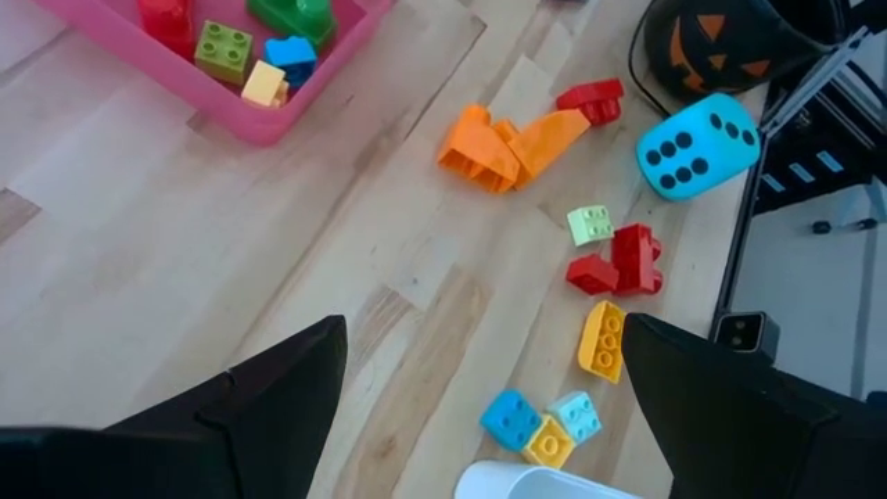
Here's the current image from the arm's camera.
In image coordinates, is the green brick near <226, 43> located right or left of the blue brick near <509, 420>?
left
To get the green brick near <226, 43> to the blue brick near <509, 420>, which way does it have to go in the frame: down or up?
down
